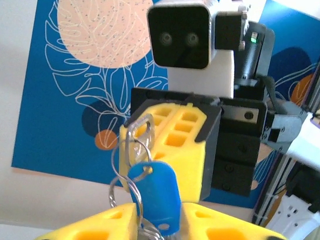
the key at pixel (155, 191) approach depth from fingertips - 1.0 cm
